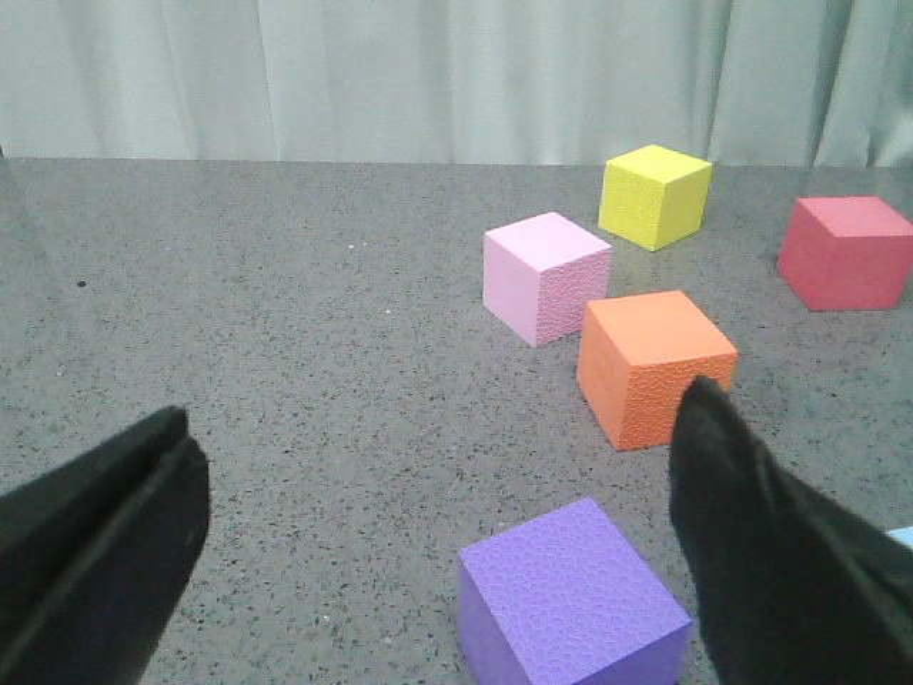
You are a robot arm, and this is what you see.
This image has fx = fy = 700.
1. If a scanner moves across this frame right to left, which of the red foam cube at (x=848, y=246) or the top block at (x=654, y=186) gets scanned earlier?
The red foam cube
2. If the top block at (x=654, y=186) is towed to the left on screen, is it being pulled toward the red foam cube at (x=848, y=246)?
No
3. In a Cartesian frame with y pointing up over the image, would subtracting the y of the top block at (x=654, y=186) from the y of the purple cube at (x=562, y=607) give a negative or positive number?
Negative
